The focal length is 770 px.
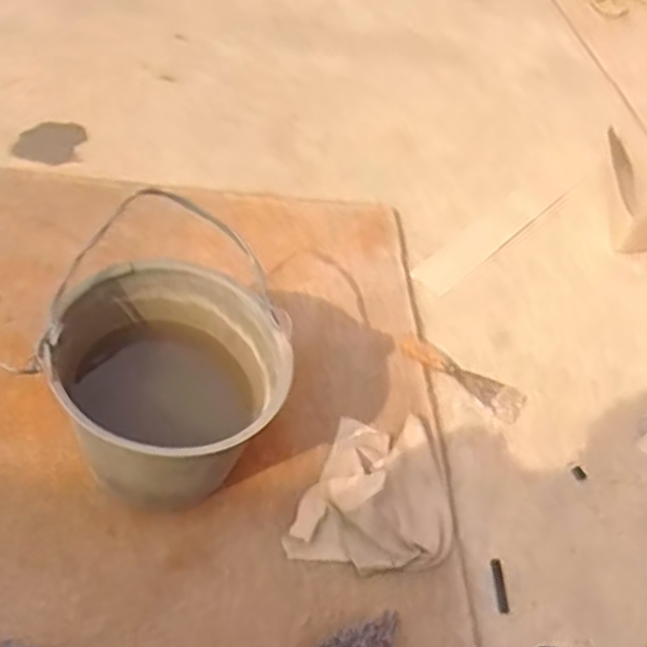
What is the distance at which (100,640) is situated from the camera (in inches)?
32.74

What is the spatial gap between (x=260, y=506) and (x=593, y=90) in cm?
142.1

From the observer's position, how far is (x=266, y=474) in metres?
1.050

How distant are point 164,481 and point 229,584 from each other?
0.164 m

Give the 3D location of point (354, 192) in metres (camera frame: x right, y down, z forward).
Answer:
(0.047, -0.237, 1.494)

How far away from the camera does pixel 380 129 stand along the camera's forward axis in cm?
172.3

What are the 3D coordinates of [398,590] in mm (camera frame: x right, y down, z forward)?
(91, 336, 963)

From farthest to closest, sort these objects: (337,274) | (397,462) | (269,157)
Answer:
(269,157) → (337,274) → (397,462)

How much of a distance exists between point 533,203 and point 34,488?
112.1 centimetres

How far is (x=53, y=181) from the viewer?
1345mm

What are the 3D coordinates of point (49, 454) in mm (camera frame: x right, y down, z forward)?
(-372, 176, 981)

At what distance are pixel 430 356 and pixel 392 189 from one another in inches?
16.98

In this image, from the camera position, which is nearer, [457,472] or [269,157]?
[457,472]

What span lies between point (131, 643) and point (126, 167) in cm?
89.7

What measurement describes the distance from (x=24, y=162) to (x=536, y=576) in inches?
42.20

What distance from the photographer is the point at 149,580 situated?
89.8 cm

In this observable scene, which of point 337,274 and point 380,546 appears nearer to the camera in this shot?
point 380,546

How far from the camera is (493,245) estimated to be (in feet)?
4.929

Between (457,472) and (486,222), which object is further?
(486,222)

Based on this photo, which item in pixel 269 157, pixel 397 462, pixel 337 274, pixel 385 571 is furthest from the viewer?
pixel 269 157

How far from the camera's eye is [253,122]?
154.2 centimetres

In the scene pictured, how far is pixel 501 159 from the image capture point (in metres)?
1.735

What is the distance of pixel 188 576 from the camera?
916 mm
